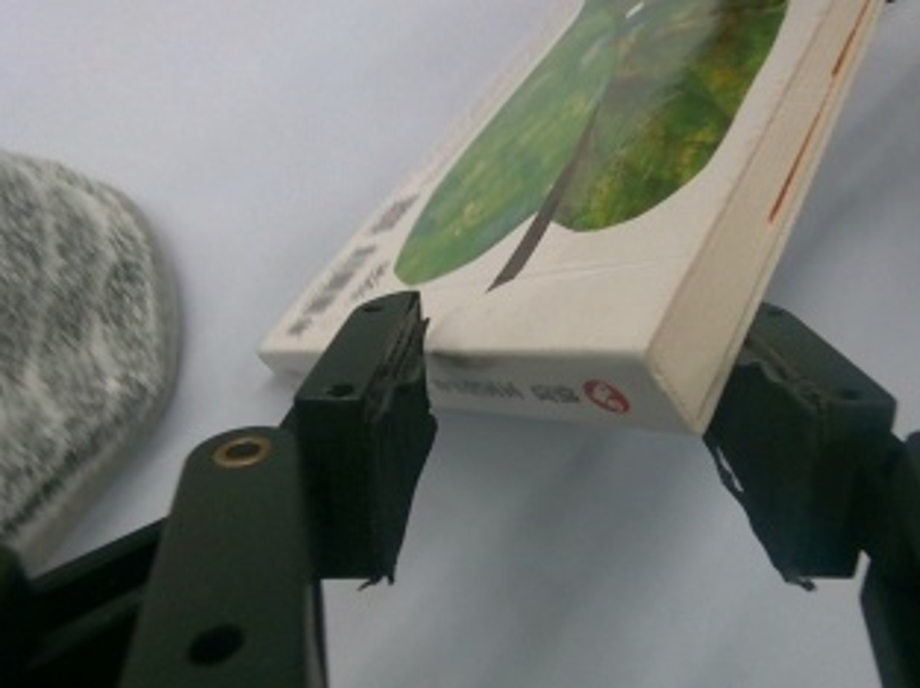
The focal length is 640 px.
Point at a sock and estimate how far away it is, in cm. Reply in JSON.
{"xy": [7, 327], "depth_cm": 14.0}
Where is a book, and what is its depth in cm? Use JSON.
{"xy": [609, 221], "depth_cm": 9.9}
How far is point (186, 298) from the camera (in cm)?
18.8
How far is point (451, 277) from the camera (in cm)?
13.0
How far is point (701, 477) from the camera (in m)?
0.174
